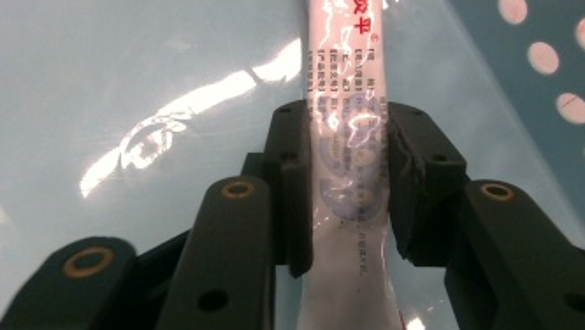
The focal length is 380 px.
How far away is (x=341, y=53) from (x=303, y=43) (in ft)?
0.08

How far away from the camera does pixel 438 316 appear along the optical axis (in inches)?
4.34

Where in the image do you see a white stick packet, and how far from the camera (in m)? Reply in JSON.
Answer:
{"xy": [345, 65], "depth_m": 0.090}

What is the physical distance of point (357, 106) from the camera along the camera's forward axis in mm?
90

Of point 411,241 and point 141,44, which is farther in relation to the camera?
point 141,44

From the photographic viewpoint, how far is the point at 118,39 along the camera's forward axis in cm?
11.0

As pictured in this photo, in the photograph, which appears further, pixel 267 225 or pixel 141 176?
pixel 141 176

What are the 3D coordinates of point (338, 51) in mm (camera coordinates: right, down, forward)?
(11, -27, 90)

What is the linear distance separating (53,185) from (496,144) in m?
0.13

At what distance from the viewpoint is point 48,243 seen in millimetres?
110

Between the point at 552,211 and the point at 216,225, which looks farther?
the point at 552,211

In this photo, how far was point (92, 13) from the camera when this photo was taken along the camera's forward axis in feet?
0.36

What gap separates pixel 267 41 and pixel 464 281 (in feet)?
0.27

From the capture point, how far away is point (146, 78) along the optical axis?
0.359ft

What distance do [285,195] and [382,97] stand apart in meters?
0.03

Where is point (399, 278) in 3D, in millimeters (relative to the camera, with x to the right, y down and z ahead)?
(32, 34, 111)

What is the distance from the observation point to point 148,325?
0.221 feet

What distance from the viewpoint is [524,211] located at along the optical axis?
0.224 ft
